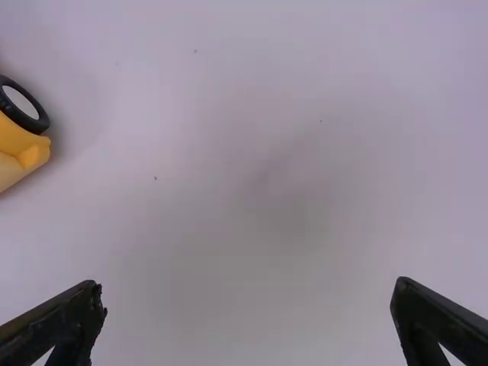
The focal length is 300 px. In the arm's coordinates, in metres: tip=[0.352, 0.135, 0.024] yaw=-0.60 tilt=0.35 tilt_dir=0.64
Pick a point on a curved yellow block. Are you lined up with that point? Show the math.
Curved yellow block: pixel (24, 150)
Spot straight below the gripper: (233, 239)
Error right in the picture: about -0.084 m
Error up in the picture: about 0.047 m
Picture right, in the arm's axes = (cos(yaw), sin(yaw)) = (cos(-0.60), sin(-0.60)) = (0.825, -0.565)
Picture up, in the arm's axes = (-sin(yaw), cos(yaw)) = (0.565, 0.825)
Move = error right * picture right + error up * picture up = -0.084 * (0.825, -0.565) + 0.047 * (0.565, 0.825) = (-0.043, 0.086) m
Goal = tip + move = (0.352, 0.135) + (-0.043, 0.086) = (0.309, 0.221) m
Distance to move = sqrt((-0.043)^2 + 0.086^2) = 0.096 m
Lined up (within 0.02 m)? 0.096 >= 0.02, so no
